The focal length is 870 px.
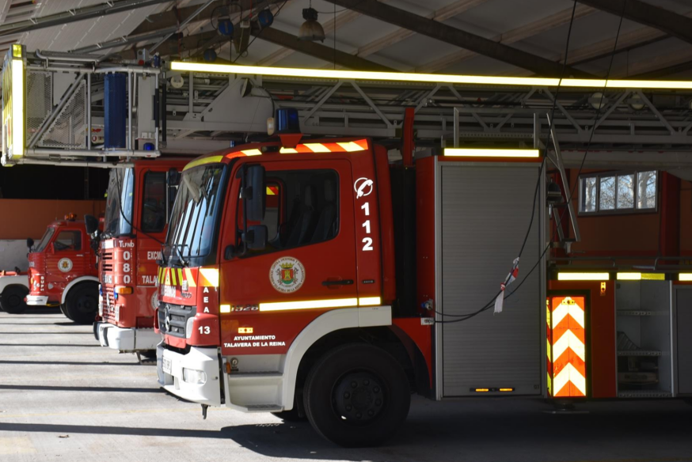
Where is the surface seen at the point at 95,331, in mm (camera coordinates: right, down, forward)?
(-3803, 1532, 13132)

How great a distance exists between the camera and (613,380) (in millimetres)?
7999

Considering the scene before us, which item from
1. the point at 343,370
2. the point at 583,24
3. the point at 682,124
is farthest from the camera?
the point at 583,24

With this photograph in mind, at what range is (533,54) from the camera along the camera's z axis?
18.4m

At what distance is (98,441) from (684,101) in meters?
7.42

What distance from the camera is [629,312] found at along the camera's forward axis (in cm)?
826

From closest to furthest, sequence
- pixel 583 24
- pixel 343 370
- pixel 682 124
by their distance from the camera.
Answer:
1. pixel 343 370
2. pixel 682 124
3. pixel 583 24

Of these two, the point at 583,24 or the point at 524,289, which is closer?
the point at 524,289

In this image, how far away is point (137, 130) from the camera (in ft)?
27.6

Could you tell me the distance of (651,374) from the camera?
322 inches

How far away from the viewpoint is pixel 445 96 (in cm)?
983

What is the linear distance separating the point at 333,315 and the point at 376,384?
2.33 feet

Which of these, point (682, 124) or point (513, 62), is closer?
point (682, 124)

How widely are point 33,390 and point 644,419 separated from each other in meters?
7.46

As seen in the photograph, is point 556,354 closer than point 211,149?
Yes

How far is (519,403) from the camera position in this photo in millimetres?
10372

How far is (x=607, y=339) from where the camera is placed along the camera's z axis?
8.05 meters

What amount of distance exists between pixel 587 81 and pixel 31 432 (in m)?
6.49

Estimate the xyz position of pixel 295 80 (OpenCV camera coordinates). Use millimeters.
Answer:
(-544, -1631, 9434)

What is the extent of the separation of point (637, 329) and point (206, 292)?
4.09 meters

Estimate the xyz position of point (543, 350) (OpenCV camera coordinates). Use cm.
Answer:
(178, 107, 790)

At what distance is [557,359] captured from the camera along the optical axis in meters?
7.88

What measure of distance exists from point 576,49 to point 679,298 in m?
10.8
